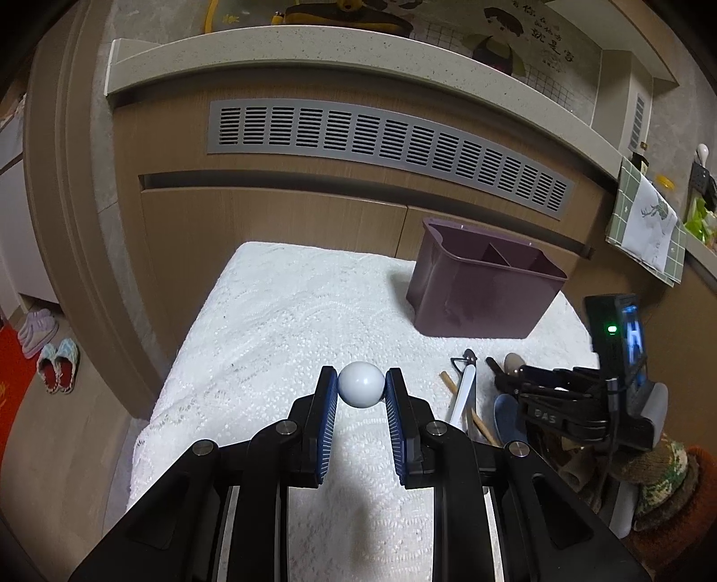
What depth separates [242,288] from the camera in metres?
0.308

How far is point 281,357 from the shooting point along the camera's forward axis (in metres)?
0.246

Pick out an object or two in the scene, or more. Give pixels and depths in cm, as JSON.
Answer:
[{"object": "white tablecloth", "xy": [268, 323], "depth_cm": 27.5}, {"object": "grey vent", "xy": [390, 151], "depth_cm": 33.0}]

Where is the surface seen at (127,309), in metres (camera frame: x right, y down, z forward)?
(-0.457, 0.013, 0.402)

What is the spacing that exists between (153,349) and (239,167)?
0.464m

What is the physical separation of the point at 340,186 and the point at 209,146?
0.204 m

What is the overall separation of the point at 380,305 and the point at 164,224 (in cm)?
37.9

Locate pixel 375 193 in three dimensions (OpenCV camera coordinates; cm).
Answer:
(2.3, -15.7, 37.5)

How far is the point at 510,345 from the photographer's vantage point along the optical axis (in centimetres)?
31.5

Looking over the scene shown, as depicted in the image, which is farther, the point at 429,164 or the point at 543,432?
the point at 429,164

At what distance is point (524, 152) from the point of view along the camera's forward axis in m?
0.321

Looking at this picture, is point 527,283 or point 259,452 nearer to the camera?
point 259,452

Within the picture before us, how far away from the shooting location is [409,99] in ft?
0.931

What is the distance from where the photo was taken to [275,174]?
34.7cm

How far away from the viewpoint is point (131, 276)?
15.96 inches

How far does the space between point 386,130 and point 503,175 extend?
7.51 inches

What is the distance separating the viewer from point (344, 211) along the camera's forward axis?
1.261 ft

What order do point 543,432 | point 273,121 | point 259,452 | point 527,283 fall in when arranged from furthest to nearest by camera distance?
1. point 273,121
2. point 527,283
3. point 543,432
4. point 259,452
